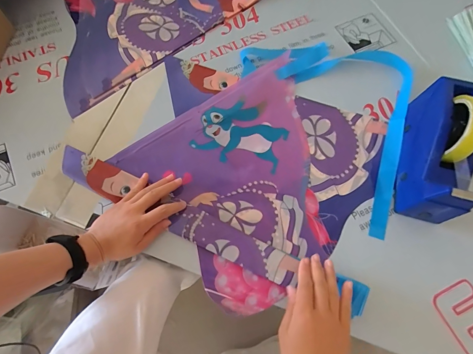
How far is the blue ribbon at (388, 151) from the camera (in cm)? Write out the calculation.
Edge pixels: (240, 52), (385, 236)
Actual size ≈ 42.0 cm
Apparent size = √((385 − 240)² + (236 − 52)²) = 234 px
Focal length ≈ 280 px
Depth = focal length × actual size ÷ apparent size = 280 × 42.0 ÷ 234 = 50.3 cm
